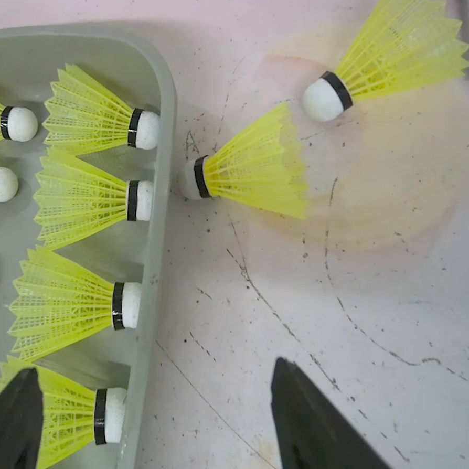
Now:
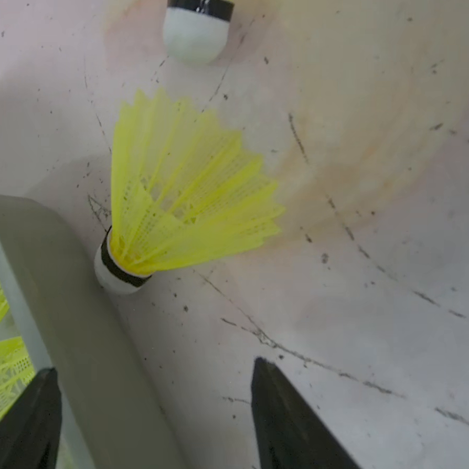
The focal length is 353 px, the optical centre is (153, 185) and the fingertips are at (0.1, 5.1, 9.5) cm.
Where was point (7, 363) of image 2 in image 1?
[103, 188]
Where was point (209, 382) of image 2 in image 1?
[195, 276]
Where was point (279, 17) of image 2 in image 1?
[365, 130]
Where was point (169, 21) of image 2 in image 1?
[317, 85]
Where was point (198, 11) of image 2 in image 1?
[336, 92]
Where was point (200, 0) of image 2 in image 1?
[340, 89]
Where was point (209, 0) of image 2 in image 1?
[345, 93]
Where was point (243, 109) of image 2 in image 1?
[315, 157]
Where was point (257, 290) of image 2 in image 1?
[258, 247]
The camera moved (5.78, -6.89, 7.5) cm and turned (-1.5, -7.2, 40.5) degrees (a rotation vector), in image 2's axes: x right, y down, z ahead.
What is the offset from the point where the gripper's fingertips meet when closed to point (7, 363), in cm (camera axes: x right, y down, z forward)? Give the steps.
Match in image 1: (103, 188)
Lens distortion: small
Without the rotation = (103, 188) rotated by (1.5, 7.2, -40.5) degrees = (155, 196)
Shift in y = 196 - 363 = -167 px
Pixels from centre = 196 - 185 = 11 px
Depth = (focal length * move down - pixels from centre * move ahead) / shift = (353 * (-6.89) - 11 * 7.5) / (-167) = (-2432.17 - 82.5) / (-167) = -2514.67 / (-167) = 15.1 cm
Right of the camera ~ -6.2 cm
Down from the camera ~ 7.1 cm
From the fingertips = (right, down, depth) - fingertips = (-6.2, 7.1, 15.1) - (0.1, 5.1, 9.5) = (-6.3, 2.0, 5.6) cm
If I closed now, would that point be between the fingertips? no
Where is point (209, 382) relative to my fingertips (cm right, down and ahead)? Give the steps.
Match in image 1: (195, 276)
Lens distortion: small
Without the rotation = (195, 276) rotated by (1.5, 7.2, -40.5) degrees = (285, 204)
Shift in y = 204 - 382 = -178 px
Pixels from centre = 204 - 185 = 19 px
Depth = (focal length * move down - pixels from centre * move ahead) / shift = (353 * (-6.89) - 19 * 7.5) / (-178) = (-2432.17 - 142.5) / (-178) = -2574.67 / (-178) = 14.5 cm
Right of the camera ~ 2.3 cm
Down from the camera ~ 7.6 cm
From the fingertips = (right, down, depth) - fingertips = (2.3, 7.6, 14.5) - (0.1, 5.1, 9.5) = (2.2, 2.5, 5.0) cm
If I closed now, would that point be between the fingertips? no
